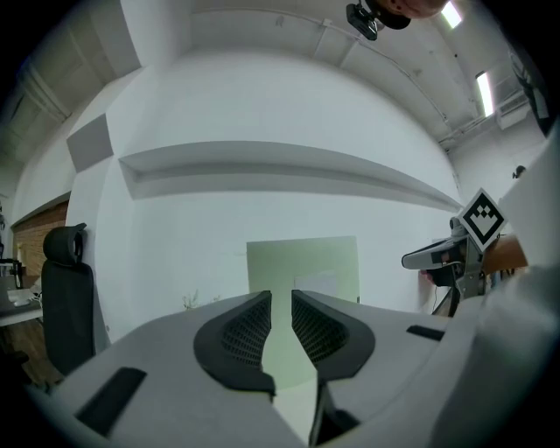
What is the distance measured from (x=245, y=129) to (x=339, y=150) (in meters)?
0.433

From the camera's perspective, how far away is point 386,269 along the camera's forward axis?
0.691 m

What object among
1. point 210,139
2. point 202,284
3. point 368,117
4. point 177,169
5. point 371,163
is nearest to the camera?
point 210,139

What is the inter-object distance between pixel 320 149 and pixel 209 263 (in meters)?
0.686

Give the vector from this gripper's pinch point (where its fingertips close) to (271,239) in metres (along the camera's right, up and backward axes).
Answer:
(-0.047, -0.011, -0.461)

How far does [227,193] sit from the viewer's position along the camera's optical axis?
0.562m

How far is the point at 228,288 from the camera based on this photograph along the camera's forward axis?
1.626 ft

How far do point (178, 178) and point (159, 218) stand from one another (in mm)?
204

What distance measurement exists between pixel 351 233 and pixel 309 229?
25.5 centimetres

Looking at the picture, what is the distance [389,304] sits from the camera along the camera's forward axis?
66.3 cm

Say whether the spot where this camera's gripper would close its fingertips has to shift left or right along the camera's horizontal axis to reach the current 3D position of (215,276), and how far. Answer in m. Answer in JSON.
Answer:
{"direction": "left", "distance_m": 0.276}

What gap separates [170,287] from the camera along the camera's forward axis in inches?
17.11

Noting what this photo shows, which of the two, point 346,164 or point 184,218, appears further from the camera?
point 346,164

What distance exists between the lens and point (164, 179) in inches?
19.83

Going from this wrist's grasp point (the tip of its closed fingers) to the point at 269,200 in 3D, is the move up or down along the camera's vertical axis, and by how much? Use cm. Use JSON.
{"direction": "up", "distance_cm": 16.2}

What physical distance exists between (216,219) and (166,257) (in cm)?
28.2

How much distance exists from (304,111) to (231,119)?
369mm

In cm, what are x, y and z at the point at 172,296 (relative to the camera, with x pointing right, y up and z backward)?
(-46.1, -30.7, -43.0)

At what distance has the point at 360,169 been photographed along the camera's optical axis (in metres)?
0.687

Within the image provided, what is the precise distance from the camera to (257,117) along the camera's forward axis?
0.481 metres

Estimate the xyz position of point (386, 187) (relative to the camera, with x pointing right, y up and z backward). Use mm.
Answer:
(796, 278, -822)

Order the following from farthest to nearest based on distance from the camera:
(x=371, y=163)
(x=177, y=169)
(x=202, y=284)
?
1. (x=371, y=163)
2. (x=177, y=169)
3. (x=202, y=284)

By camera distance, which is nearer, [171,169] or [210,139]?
[210,139]

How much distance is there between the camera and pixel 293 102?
547 mm

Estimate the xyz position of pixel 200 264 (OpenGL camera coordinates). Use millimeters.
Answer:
(-330, -167, -486)

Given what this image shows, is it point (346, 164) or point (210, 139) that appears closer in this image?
point (210, 139)

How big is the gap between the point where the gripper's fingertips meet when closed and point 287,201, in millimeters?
534
